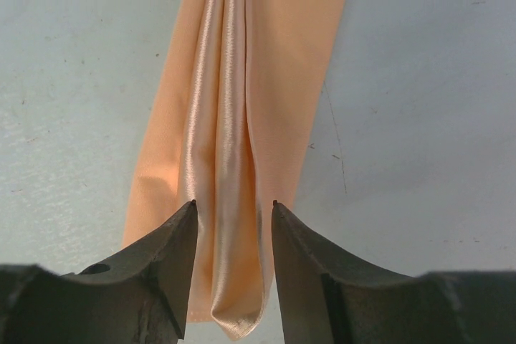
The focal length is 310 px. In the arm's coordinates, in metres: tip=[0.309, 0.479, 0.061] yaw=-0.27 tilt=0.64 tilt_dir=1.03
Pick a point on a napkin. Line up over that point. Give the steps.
Napkin: pixel (289, 100)
Spot straight below the gripper: (228, 198)
Offset right in the picture ~ 0.040 m
Offset up in the picture ~ 0.048 m
Picture right, in the arm's axes = (cos(yaw), sin(yaw)) = (cos(-0.27), sin(-0.27)) = (0.964, -0.267)
Picture up, in the arm's axes = (-sin(yaw), cos(yaw)) = (0.267, 0.964)
Move = offset right * picture right + offset up * picture up = 0.040 * (0.964, -0.267) + 0.048 * (0.267, 0.964) = (0.051, 0.036) m
Goal = tip + move = (0.309, 0.479) + (0.051, 0.036) = (0.360, 0.515) m
Length of the move = sqrt(0.051**2 + 0.036**2) = 0.062 m
Lined up before the move (within 0.02 m)? 0.062 >= 0.02, so no
